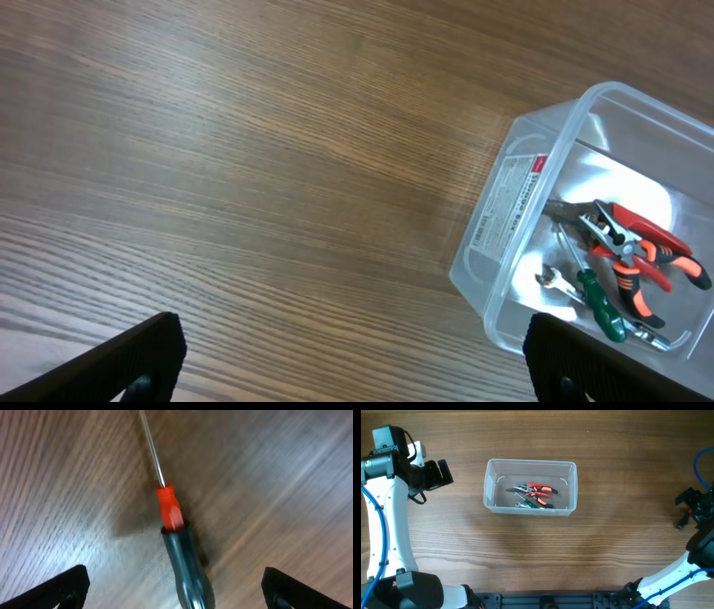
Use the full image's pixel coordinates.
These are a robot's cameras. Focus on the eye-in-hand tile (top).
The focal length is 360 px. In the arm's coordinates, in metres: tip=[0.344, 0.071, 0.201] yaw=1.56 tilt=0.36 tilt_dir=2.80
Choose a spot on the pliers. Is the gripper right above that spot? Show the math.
Pliers: pixel (637, 252)
Where the gripper would land: (326, 212)
Error right in the image: about 0.288 m
Error up in the image: about -0.039 m
Image right, in the arm's axes = (cos(yaw), sin(yaw)) = (cos(1.56), sin(1.56)) = (0.011, 1.000)
Image up, in the arm's axes = (-sin(yaw), cos(yaw)) = (-1.000, 0.011)
Move = error right * image right + error up * image up = 0.288 * (0.011, 1.000) + (-0.039) * (-1.000, 0.011) = (0.042, 0.288) m
New position = tip + move = (0.344, 0.071) + (0.042, 0.288) = (0.386, 0.359) m
Distance to move = sqrt(0.042^2 + 0.288^2) = 0.291 m
Lined up (within 0.02 m)? 0.291 >= 0.02, so no
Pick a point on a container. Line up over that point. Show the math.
Container: pixel (505, 213)
Where the gripper would land: (326, 212)
Error right in the image: about 0.128 m
Error up in the image: about 0.006 m
Image right, in the arm's axes = (cos(yaw), sin(yaw)) = (cos(1.56), sin(1.56)) = (0.011, 1.000)
Image up, in the arm's axes = (-sin(yaw), cos(yaw)) = (-1.000, 0.011)
Move = error right * image right + error up * image up = 0.128 * (0.011, 1.000) + 0.006 * (-1.000, 0.011) = (-0.005, 0.128) m
New position = tip + move = (0.344, 0.071) + (-0.005, 0.128) = (0.339, 0.199) m
Distance to move = sqrt((-0.005)^2 + 0.128^2) = 0.128 m
Lined up before the move (within 0.02 m)? 0.128 >= 0.02, so no
